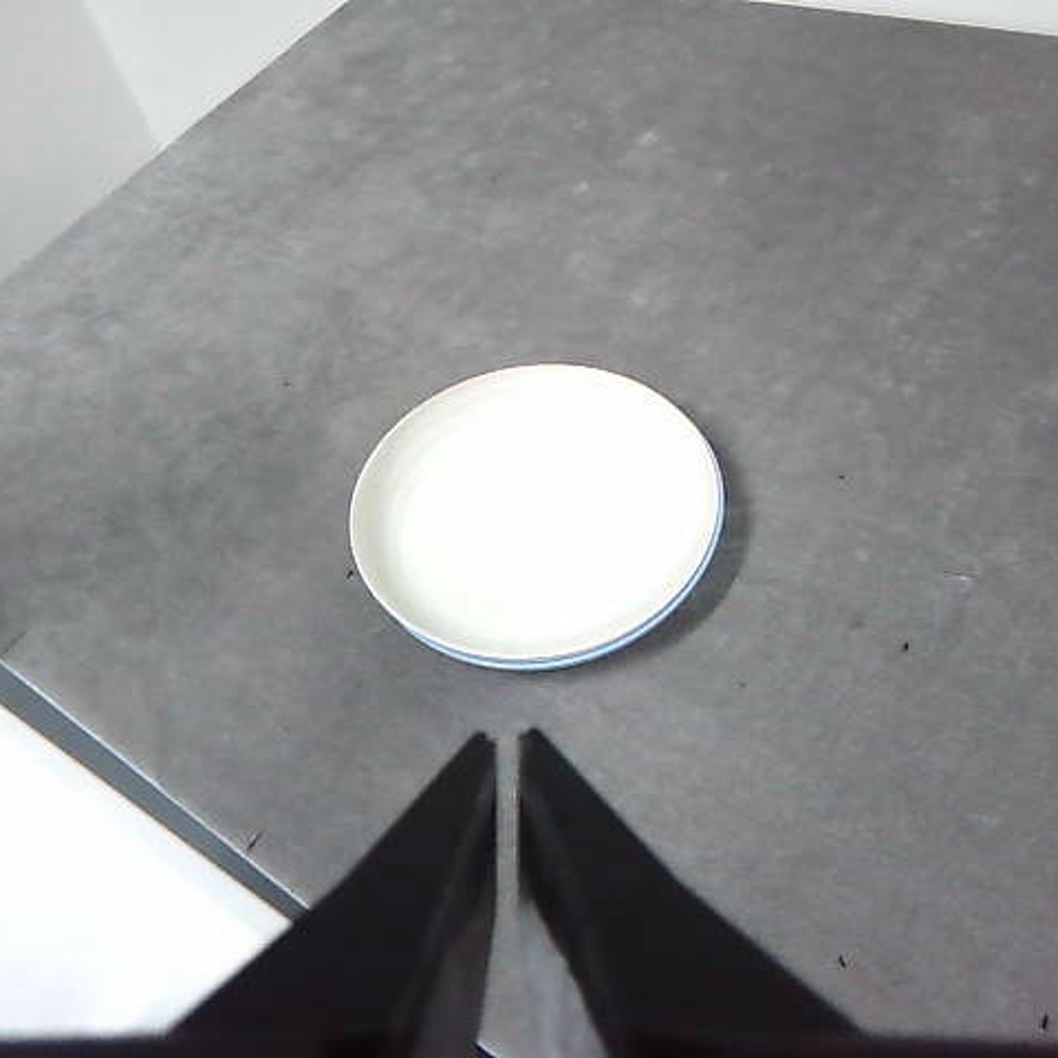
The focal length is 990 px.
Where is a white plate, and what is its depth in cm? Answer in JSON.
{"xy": [536, 516], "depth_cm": 55.3}
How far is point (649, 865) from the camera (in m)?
0.089
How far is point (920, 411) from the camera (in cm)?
55.1
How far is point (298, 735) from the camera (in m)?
0.518
